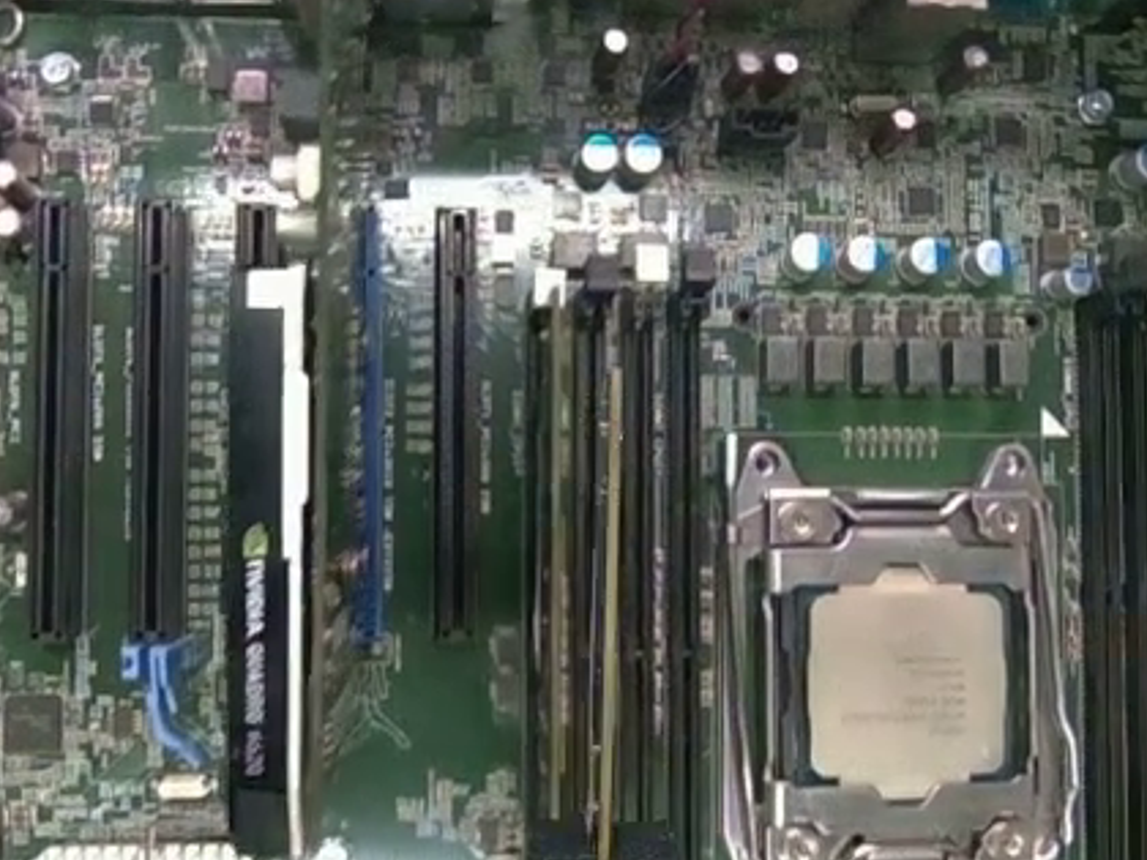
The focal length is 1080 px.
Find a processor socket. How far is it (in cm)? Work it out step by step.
Pixel: (891, 719)
Edges: (723, 679), (1061, 668)
Apparent size = √((1061 - 723)² + (679 - 668)²) = 338 px
Actual size ≈ 7.6 cm
Distance from the camera = focal length · actual size / apparent size = 1080 · 7.6 / 338 = 24.3 cm
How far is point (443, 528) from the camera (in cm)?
22.7
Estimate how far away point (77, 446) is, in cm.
22.4
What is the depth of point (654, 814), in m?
0.229
